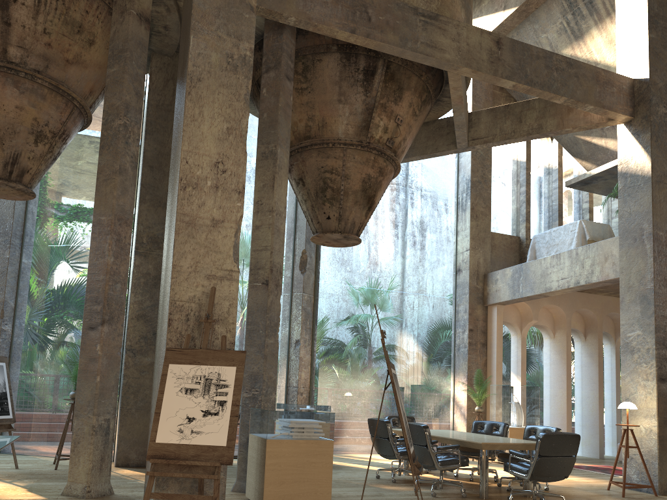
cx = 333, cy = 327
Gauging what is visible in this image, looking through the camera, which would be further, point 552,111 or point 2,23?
point 552,111

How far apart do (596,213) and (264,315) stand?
1260 inches

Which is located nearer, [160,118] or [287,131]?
[287,131]

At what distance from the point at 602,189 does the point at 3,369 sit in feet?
41.2

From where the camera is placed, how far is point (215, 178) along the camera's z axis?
5442 mm

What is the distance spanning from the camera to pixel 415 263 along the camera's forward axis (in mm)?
54885

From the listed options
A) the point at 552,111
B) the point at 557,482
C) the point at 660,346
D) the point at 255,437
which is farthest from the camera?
the point at 552,111

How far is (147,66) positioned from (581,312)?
35.4ft

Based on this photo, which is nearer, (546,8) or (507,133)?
(507,133)

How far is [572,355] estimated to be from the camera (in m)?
55.8

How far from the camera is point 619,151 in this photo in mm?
9159

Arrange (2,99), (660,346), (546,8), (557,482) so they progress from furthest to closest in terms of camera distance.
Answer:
1. (546,8)
2. (557,482)
3. (660,346)
4. (2,99)

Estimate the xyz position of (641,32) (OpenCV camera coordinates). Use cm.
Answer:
(481, -462, 895)

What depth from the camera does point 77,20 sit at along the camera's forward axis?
701 cm

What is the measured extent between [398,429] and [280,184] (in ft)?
13.9

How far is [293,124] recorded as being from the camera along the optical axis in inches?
337

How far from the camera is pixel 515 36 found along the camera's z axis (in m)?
12.7

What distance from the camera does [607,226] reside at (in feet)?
37.5

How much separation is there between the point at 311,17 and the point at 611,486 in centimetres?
784

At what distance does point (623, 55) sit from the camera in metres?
9.24

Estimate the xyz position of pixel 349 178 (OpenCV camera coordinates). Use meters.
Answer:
(0.24, -2.24, 8.59)

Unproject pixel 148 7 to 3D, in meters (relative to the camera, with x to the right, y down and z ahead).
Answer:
(-2.24, -3.89, 6.96)

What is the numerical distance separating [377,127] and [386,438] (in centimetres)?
455
